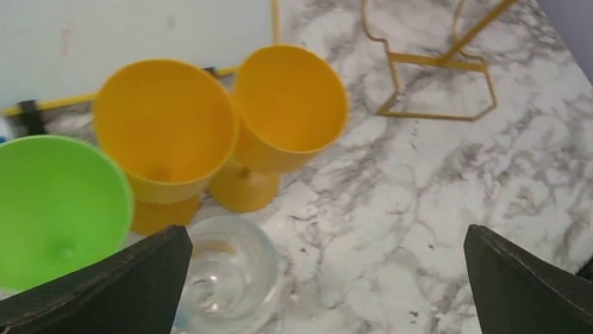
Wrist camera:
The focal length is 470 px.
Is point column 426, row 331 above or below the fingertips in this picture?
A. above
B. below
B. below
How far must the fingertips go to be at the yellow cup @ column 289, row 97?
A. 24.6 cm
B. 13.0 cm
A. 24.6 cm
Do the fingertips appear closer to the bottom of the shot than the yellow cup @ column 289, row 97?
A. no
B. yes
B. yes
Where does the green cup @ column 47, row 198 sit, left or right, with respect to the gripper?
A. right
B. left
B. left
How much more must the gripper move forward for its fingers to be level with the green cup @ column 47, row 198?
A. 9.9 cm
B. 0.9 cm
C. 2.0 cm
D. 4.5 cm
A. 9.9 cm
